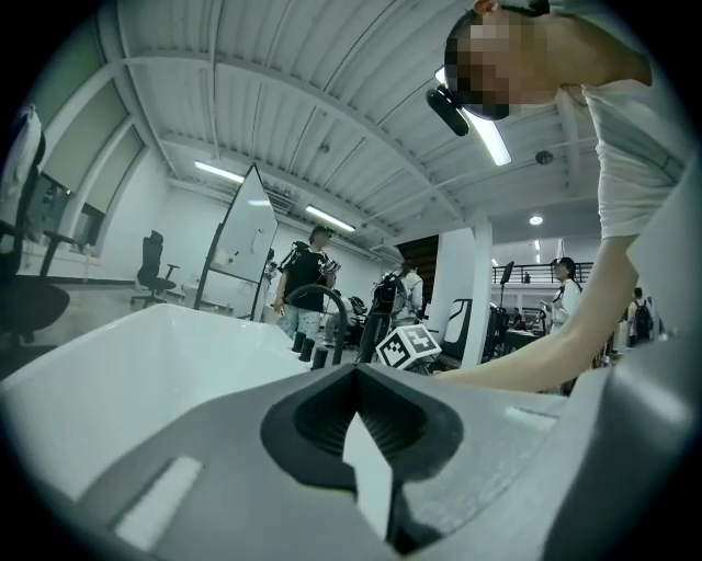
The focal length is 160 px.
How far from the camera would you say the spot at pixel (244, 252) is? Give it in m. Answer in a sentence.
Its depth is about 1.34 m.

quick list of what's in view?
A white basin, a black curved spout, a cube with black-and-white markers, office chairs, a whiteboard and several people.

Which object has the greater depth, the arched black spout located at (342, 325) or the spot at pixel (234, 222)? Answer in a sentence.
It would be the spot at pixel (234, 222).

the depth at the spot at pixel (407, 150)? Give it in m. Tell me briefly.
Approximately 1.74 m.

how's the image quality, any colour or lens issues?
Fisheye distortion, dark corners, muted greenish colours.

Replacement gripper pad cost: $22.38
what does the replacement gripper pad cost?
$22.38

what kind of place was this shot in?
It's a large indoor workspace with white walls and a ribbed, beamed ceiling.

